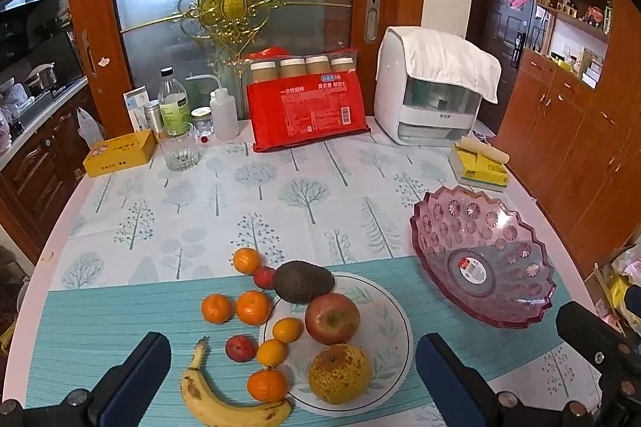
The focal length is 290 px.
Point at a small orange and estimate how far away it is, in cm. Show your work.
Pixel: (216, 307)
Edge pixels: (201, 308), (231, 308)
Size in pixels = 231 - 201 = 30 px
Physical size ≈ 3.9 cm
Distance from the camera = focal length × physical size / size in pixels = 290 × 3.9 / 30 = 37.7 cm
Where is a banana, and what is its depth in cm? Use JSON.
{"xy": [221, 416], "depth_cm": 27.9}
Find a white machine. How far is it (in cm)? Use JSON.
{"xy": [432, 77], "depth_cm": 48.7}
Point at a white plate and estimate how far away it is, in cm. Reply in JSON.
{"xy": [385, 337], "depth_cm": 36.7}
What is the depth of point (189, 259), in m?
0.451
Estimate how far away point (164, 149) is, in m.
0.559
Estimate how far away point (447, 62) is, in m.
0.471
